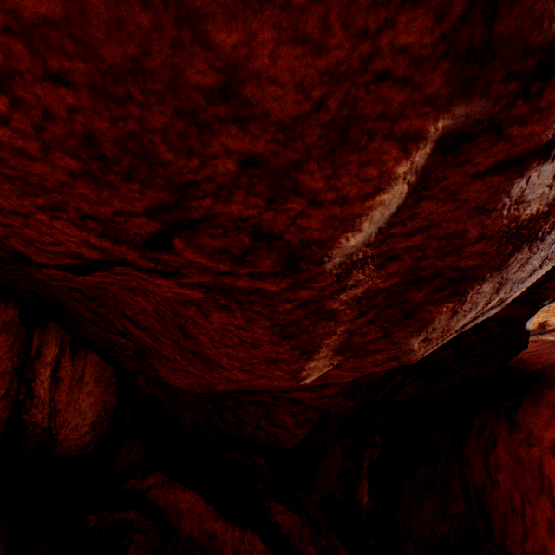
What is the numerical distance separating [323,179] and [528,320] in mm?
7615

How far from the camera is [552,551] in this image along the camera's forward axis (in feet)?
14.2

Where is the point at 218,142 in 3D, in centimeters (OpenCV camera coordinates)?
(-31, -71, 146)

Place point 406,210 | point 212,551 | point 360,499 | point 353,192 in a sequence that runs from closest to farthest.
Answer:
point 353,192, point 406,210, point 212,551, point 360,499

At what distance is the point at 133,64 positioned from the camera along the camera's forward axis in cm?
123

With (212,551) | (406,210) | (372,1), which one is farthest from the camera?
(212,551)

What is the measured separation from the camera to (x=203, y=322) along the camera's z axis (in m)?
2.80

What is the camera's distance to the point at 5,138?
1419mm

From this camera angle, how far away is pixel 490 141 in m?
1.71

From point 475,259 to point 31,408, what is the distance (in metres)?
7.92

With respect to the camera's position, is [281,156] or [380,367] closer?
[281,156]

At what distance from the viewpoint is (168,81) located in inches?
49.7

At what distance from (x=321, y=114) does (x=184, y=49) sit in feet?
2.25

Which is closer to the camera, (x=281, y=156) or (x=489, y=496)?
(x=281, y=156)

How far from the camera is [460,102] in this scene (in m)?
1.46

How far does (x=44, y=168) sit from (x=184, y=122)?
87 cm

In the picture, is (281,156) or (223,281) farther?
(223,281)

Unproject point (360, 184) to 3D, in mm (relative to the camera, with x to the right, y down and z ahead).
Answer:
(502, -565, 1681)

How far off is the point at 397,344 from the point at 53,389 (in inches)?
263

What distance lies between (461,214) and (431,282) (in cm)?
81

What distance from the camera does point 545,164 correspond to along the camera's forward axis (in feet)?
6.54

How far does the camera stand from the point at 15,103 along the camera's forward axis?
133 cm

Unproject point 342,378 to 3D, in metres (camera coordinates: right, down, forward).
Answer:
(0.98, 1.53, 4.21)
